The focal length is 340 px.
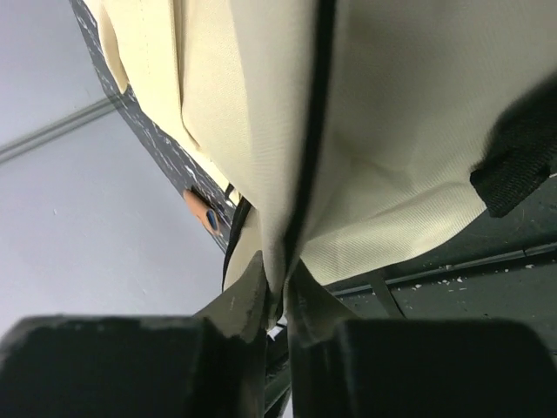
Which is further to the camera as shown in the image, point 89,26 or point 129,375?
point 89,26

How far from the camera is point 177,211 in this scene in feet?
3.011

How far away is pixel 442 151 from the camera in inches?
6.69

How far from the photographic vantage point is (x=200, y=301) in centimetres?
86.8

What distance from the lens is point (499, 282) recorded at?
21.9 cm

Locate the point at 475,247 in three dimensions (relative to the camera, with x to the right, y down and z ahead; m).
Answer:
(0.132, 0.024, 0.231)

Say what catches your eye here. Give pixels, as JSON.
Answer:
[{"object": "student bag", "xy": [392, 131]}]

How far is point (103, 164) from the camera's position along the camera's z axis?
912 millimetres

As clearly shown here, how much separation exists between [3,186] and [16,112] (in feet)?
0.614

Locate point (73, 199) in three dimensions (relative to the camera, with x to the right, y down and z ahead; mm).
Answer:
(-536, -33, 869)

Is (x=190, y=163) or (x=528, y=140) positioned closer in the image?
(x=528, y=140)

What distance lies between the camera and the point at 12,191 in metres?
0.840

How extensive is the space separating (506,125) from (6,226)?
3.329ft

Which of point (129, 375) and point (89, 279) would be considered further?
point (89, 279)

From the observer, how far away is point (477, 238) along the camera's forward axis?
0.225 m

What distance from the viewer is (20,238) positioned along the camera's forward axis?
2.671ft

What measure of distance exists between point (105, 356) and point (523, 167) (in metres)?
0.187
